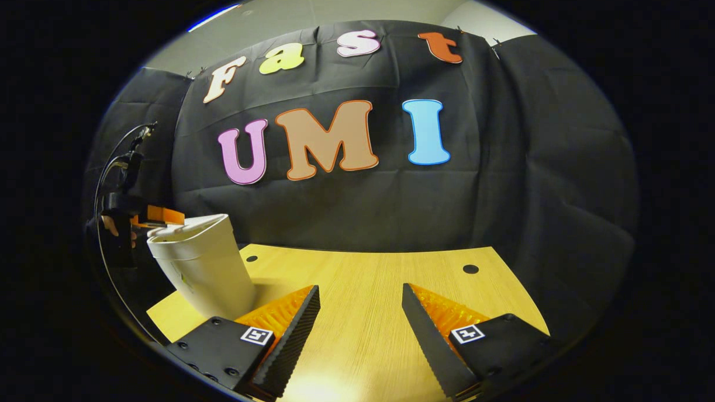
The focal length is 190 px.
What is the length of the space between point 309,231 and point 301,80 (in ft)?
2.458

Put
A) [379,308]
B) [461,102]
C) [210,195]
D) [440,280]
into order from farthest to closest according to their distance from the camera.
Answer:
[210,195] → [461,102] → [440,280] → [379,308]

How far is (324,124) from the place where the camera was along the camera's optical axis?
2.220 ft

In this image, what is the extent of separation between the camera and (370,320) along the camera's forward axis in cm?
37.1

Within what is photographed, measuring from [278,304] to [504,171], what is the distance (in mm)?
836

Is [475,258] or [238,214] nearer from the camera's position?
[475,258]

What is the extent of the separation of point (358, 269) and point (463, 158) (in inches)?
23.34

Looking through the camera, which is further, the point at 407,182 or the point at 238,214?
the point at 238,214

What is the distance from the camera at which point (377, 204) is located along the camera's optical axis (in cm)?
71.2

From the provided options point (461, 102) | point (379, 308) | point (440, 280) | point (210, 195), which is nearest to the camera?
point (379, 308)

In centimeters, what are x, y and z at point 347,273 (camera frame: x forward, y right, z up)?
(59.2, -3.2, -26.7)

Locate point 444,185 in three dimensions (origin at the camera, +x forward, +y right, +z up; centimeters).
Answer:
(65.7, 31.6, 7.2)

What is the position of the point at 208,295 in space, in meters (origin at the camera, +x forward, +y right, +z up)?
(0.260, -0.315, -0.211)

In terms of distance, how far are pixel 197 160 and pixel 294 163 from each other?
22.18 inches

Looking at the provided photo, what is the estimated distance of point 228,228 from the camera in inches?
15.26

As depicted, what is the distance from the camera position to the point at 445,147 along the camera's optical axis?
62.8 cm

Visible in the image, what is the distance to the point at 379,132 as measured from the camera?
0.656m

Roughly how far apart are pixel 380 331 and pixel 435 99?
2.799 ft

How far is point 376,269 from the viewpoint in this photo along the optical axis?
23.85 inches

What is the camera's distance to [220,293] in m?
0.289

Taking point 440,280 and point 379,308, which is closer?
point 379,308

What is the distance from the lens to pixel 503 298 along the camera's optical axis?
338 millimetres

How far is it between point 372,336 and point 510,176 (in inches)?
31.38
